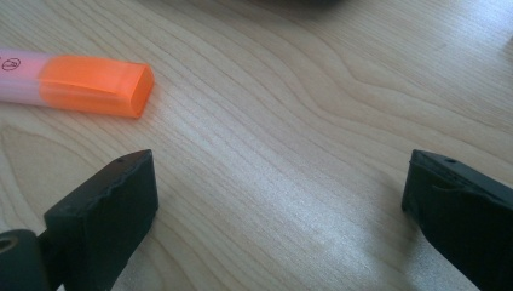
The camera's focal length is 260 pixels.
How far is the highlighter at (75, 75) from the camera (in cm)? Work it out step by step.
Actual size: about 2.3 cm
Edges: (71, 109), (78, 56)
Apparent size = sqrt((78 - 71)^2 + (109 - 56)^2) = 53 px
Depth = focal length * actual size / apparent size = 260 * 2.3 / 53 = 11.3 cm
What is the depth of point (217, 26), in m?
0.142
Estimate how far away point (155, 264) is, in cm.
8.9
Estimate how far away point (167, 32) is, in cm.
14.0
